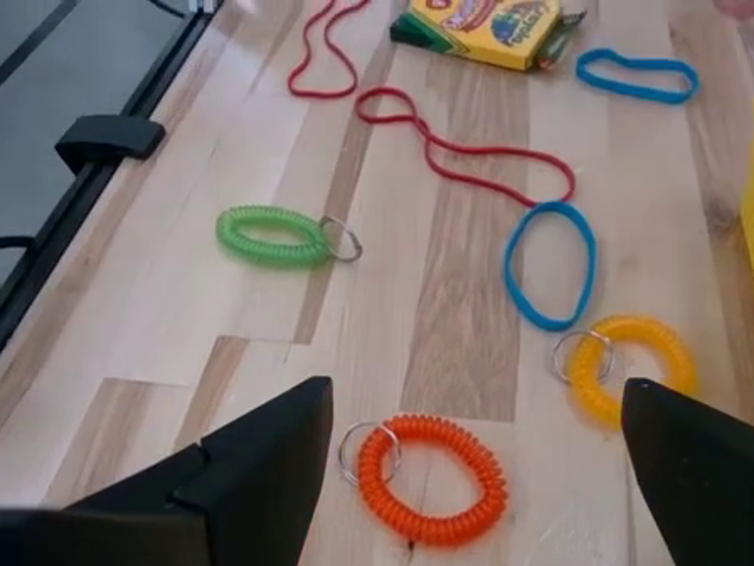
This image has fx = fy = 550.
Q1. The green coil at pixel <270, 218> doesn't move, so does the orange coil at pixel <450, 531> have to travel farther from the camera or closer to the camera to get to it?
Options: closer | farther
A1. farther

Q2. With respect to the green coil at pixel <270, 218>, is the orange coil at pixel <450, 531> on the right or the left as seen in the photo?
Options: left | right
A2. right

Q3. To put the orange coil at pixel <450, 531> where the yellow coil at pixel <640, 329> is, should it go right or left in the photo?
Options: right | left
A3. right

Q4. In the image, does the orange coil at pixel <450, 531> appear up or down from the green coil at pixel <270, 218>?
Options: down | up
A4. down

Q5. quick one: in the image, would the yellow coil at pixel <640, 329> go down or up to get to the orange coil at pixel <450, 531>?
Options: down | up
A5. down

